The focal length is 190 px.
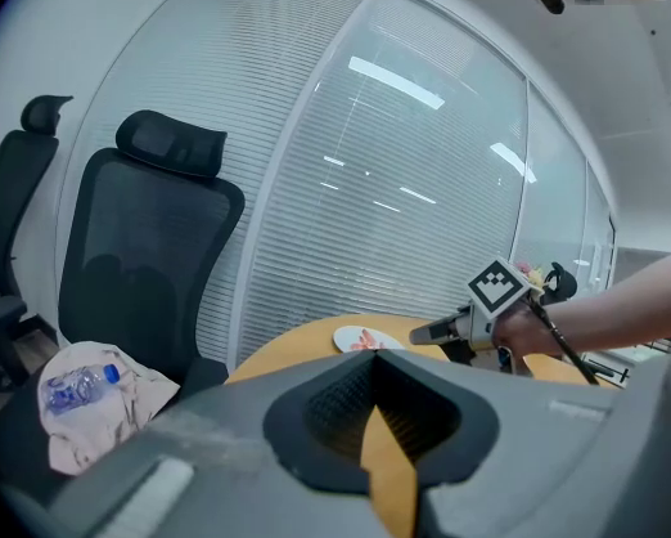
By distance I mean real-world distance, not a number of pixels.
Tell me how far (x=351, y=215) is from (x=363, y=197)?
2.85 inches

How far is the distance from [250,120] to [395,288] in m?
0.761

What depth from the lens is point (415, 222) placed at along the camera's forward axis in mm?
636

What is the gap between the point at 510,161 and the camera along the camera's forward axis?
0.616 m

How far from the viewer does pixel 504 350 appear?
178 mm

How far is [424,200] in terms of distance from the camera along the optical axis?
623 millimetres

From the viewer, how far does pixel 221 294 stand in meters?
0.608

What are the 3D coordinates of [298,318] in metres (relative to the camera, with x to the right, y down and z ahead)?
(-0.126, 0.169, 0.662)

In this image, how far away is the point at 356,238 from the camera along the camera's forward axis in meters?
0.629

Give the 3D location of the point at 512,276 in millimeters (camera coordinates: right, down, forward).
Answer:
(209, 14, 176)

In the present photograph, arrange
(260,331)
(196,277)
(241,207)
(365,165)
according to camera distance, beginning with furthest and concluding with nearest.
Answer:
(260,331)
(365,165)
(241,207)
(196,277)

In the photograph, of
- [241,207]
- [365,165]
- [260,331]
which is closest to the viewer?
[241,207]

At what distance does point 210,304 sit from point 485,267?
745mm

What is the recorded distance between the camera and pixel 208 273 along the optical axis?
1.556 ft

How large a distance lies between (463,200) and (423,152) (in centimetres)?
25.1

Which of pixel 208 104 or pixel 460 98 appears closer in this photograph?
pixel 208 104

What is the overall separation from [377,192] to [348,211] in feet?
0.388

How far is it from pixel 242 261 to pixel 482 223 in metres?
0.919

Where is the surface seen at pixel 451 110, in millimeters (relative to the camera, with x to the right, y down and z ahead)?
(463, -658, 554)

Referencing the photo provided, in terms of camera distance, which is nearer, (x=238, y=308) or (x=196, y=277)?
(x=196, y=277)

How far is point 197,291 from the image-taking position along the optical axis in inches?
18.09

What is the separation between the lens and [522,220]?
0.678 m
